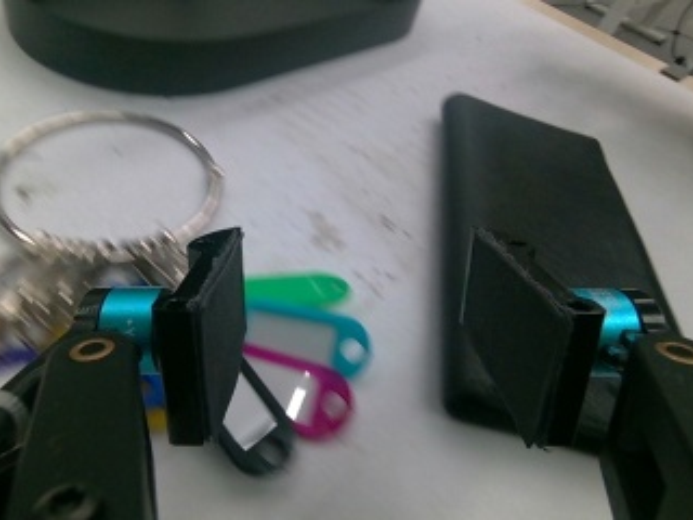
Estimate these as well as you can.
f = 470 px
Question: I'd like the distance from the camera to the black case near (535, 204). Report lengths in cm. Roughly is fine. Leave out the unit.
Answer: 22

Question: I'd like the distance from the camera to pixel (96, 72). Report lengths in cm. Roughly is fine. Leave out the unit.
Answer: 21

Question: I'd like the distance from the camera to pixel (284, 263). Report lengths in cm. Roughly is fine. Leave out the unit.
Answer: 18

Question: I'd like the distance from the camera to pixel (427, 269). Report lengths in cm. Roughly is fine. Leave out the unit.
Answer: 20

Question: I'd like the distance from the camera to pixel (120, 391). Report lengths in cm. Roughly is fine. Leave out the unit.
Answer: 6

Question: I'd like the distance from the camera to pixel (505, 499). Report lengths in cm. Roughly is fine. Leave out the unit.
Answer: 14

